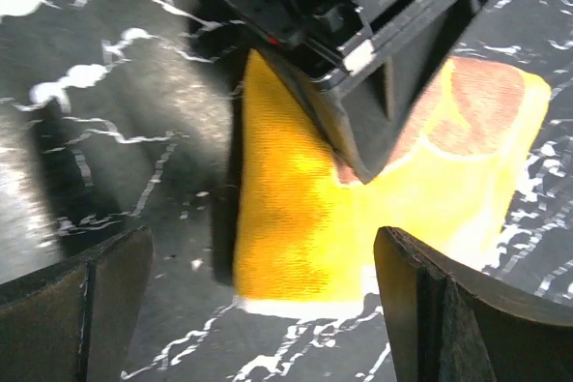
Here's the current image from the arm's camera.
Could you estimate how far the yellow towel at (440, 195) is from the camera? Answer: 234 millimeters
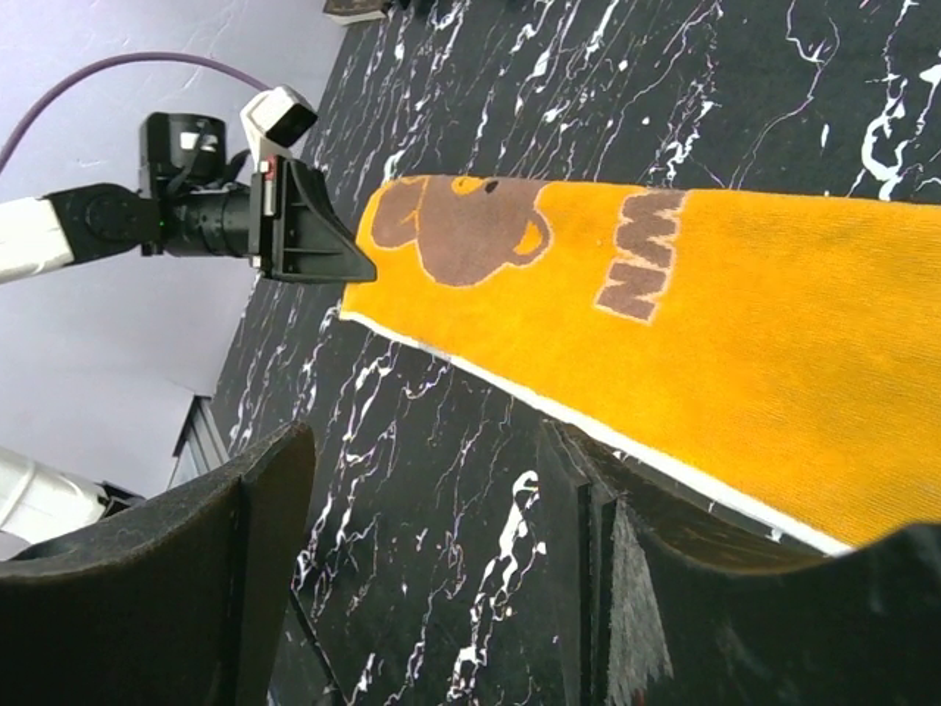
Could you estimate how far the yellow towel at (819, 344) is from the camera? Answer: 242 millimeters
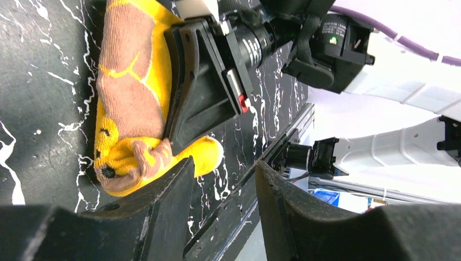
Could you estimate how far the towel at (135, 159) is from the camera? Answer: 188 millimeters
